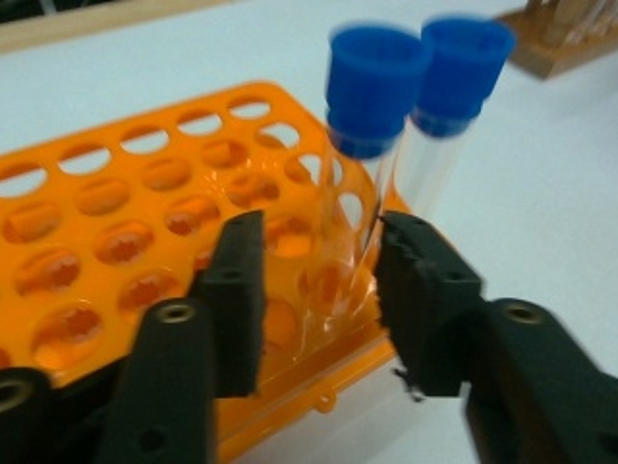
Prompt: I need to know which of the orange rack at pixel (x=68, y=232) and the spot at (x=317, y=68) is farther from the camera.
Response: The more distant is the spot at (x=317, y=68).

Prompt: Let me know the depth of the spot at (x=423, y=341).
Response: Estimated at 7 cm.

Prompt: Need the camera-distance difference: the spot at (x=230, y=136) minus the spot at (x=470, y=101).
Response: Around 8 cm, I think.

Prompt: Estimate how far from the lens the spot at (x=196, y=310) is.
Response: 7 cm or so.

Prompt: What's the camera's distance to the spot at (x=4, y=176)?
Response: 14 cm or so.

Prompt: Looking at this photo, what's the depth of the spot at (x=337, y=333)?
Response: 11 cm, roughly.

